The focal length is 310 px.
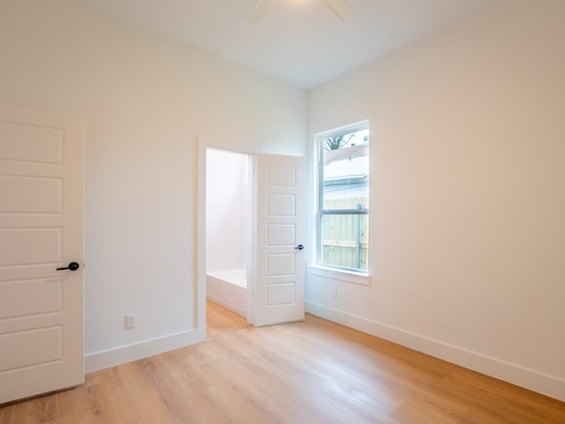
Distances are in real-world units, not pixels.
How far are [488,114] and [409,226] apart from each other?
47.7 inches

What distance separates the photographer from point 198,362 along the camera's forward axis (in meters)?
2.83

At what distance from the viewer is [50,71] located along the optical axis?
2.57 meters

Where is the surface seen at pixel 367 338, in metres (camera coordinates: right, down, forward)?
(0.93, 1.38, 3.33)

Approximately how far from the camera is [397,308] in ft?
10.5

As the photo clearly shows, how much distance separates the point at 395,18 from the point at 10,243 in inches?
139

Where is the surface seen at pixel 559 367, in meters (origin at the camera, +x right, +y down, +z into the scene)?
(2.03, 1.14, 2.18)

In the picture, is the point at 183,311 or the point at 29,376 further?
the point at 183,311

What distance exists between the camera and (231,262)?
5.95 metres

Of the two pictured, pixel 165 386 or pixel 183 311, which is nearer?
pixel 165 386

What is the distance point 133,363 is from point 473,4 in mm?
4247

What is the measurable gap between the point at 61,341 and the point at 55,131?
1572mm

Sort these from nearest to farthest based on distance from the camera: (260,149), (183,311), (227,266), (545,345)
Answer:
1. (545,345)
2. (183,311)
3. (260,149)
4. (227,266)

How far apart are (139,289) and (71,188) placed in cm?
108

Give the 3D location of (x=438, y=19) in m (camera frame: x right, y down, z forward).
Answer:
(1.40, -1.71, 2.72)

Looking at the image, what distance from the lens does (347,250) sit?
153 inches

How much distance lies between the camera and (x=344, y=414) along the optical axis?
80.3 inches

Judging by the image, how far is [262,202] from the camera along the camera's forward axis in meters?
3.75

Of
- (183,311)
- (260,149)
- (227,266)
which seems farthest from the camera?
(227,266)

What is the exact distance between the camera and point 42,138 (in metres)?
2.34

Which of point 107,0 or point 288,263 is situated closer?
point 107,0

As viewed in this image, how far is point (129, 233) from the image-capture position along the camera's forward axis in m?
2.90

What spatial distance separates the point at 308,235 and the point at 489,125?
245cm
